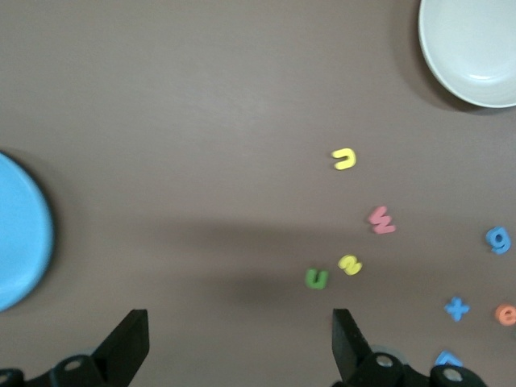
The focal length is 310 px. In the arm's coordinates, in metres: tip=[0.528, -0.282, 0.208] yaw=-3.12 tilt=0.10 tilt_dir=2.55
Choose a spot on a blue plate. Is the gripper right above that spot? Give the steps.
Blue plate: pixel (26, 219)
Where the gripper would land: (237, 222)
Error right in the image ≈ -0.237 m
Error up in the image ≈ 0.014 m
Image right, in the arm's axes = (cos(yaw), sin(yaw)) = (cos(-3.12), sin(-3.12)) = (-1.000, -0.022)
Image up, in the arm's axes = (-sin(yaw), cos(yaw)) = (0.022, -1.000)
Move = error right · image right + error up · image up = -0.237 · (-1.000, -0.022) + 0.014 · (0.022, -1.000) = (0.237, -0.009) m
New position = tip + move = (0.528, -0.282) + (0.237, -0.009) = (0.765, -0.291) m
Length of the move = √(0.237² + (-0.009)²) = 0.237 m
Lined up (within 0.02 m)? 0.237 ≥ 0.02, so no
